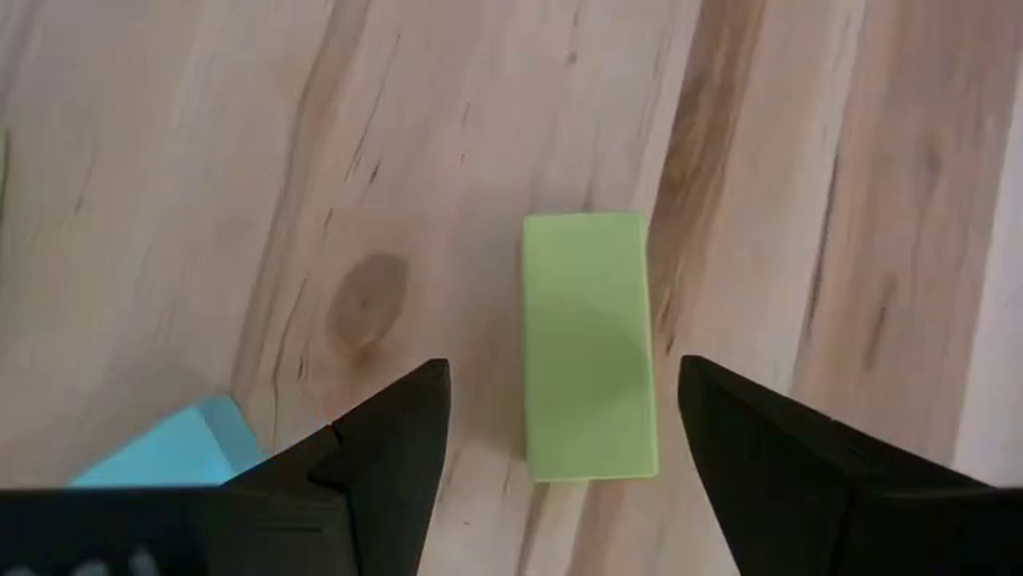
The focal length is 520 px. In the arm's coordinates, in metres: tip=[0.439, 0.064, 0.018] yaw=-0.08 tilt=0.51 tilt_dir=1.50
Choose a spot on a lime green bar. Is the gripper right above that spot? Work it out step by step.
Lime green bar: at (590, 346)
Where the gripper would land: (567, 377)
Gap right in the image ≈ 0.005 m
Gap up in the image ≈ 0.007 m
Image right, in the arm's axes = (cos(yaw), sin(yaw)) = (cos(-0.08), sin(-0.08)) = (0.997, -0.080)
Image up, in the arm's axes = (-sin(yaw), cos(yaw)) = (0.080, 0.997)
Move = gap right × image right + gap up × image up = 0.005 × (0.997, -0.080) + 0.007 × (0.080, 0.997) = (0.006, 0.007) m
New position = tip + move = (0.439, 0.064) + (0.006, 0.007) = (0.445, 0.071) m
Distance to move = √(0.006² + 0.007²) = 0.009 m
Lined up (within 0.02 m)? 0.009 < 0.02, so yes
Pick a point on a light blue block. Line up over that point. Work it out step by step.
Light blue block: at (168, 456)
Where the gripper would land: (567, 377)
Gap right in the image ≈ -0.091 m
Gap up in the image ≈ -0.018 m
Image right, in the arm's axes = (cos(yaw), sin(yaw)) = (cos(-0.08), sin(-0.08)) = (0.997, -0.080)
Image up, in the arm's axes = (-sin(yaw), cos(yaw)) = (0.080, 0.997)
Move = gap right × image right + gap up × image up = -0.091 × (0.997, -0.080) + (-0.018) × (0.080, 0.997) = (-0.092, -0.011) m
New position = tip + move = (0.439, 0.064) + (-0.092, -0.011) = (0.347, 0.053) m
Distance to move = √((-0.092)² + (-0.011)²) = 0.093 m
Lined up before the move (within 0.02 m)? 0.093 ≥ 0.02, so no
